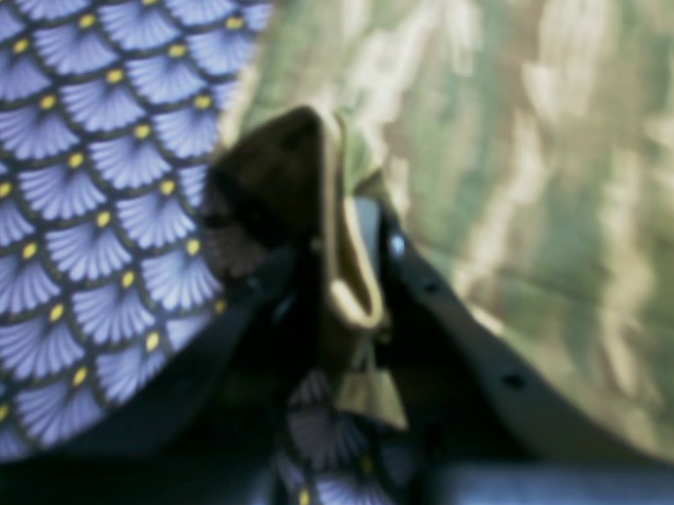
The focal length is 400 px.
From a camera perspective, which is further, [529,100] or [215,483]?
[529,100]

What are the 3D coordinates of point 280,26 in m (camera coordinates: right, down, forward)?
(-0.026, -0.104, 0.185)

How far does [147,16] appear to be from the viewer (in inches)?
7.11

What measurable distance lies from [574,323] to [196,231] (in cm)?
16.2

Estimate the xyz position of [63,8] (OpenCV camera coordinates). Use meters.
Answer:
(-0.120, -0.107, 0.177)

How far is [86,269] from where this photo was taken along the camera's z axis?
6.33 inches

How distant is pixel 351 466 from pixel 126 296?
4.41 inches

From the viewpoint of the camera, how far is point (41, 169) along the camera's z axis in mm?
164

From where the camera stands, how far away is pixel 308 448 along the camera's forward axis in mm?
160

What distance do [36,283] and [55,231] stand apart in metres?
0.02

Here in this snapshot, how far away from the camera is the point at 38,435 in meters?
0.15

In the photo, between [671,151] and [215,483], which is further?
[671,151]

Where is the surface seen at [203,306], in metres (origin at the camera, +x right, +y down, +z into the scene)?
(-0.054, 0.022, 0.163)

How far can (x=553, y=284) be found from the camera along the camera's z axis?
16.7cm

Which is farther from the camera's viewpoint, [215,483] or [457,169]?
[457,169]

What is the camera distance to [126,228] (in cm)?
16.4

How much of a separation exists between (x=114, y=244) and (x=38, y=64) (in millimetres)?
85

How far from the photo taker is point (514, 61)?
18.3 cm

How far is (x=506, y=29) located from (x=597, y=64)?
47 millimetres

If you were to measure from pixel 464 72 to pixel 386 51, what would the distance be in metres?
0.04

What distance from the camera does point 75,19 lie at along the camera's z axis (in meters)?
0.18
